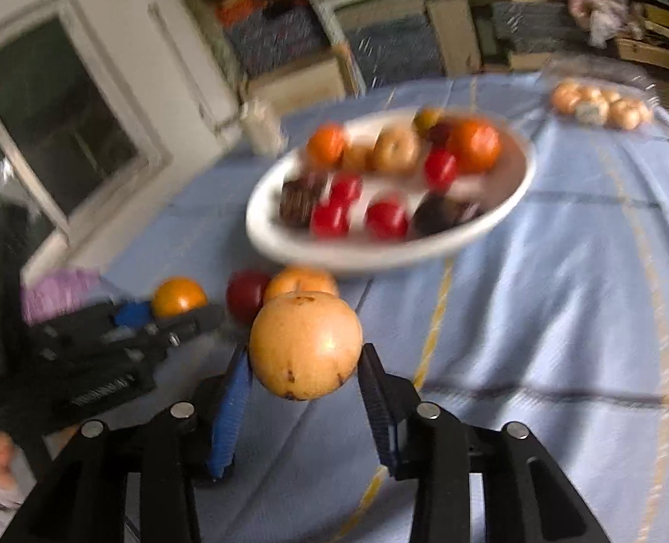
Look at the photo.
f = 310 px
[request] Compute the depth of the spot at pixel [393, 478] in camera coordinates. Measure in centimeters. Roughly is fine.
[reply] 12 centimeters
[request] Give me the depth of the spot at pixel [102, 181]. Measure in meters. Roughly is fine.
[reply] 1.06 meters
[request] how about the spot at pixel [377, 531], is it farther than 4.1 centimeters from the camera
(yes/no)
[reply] yes
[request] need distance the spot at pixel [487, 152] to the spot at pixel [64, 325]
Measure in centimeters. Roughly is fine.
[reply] 33 centimeters
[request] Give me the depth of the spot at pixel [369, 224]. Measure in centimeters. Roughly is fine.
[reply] 21 centimeters
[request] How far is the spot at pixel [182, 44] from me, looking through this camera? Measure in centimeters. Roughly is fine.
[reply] 109 centimeters
